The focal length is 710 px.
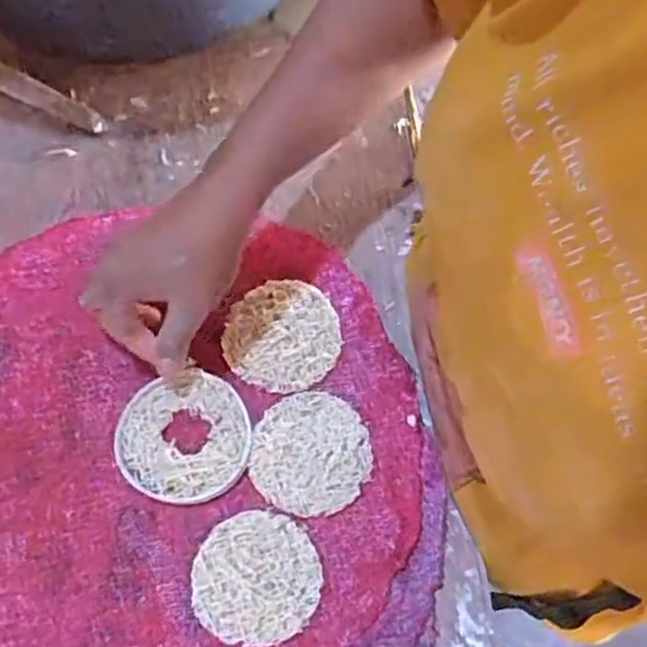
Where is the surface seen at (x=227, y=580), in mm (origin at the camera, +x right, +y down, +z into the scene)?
(-59, 160, 443)

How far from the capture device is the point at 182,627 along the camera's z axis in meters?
0.444

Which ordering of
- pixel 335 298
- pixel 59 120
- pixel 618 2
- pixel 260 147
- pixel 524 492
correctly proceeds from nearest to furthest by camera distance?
pixel 618 2
pixel 524 492
pixel 260 147
pixel 335 298
pixel 59 120

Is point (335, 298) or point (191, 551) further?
point (335, 298)

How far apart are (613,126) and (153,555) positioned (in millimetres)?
372

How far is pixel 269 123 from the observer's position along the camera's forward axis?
0.422m

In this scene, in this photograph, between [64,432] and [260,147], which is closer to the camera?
[260,147]

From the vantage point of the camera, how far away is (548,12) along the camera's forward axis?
0.907 ft

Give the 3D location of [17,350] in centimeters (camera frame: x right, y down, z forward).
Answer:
(-21.3, 1.9, 51.6)

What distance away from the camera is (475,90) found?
1.035 ft

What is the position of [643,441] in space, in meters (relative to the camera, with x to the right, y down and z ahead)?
(0.120, 0.044, 0.258)

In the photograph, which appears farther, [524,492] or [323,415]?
[323,415]

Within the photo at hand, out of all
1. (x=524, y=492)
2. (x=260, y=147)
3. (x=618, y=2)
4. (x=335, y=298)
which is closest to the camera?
(x=618, y=2)

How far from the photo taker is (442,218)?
0.350 meters

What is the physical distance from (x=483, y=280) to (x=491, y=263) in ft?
0.034

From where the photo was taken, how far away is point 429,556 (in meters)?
0.443

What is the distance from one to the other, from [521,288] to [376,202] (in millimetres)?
264

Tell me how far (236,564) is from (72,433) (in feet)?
0.478

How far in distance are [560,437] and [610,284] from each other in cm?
6.9

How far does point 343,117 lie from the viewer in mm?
437

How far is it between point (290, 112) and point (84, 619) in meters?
0.334

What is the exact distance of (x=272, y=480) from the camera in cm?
46.8

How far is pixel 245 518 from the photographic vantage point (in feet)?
1.511
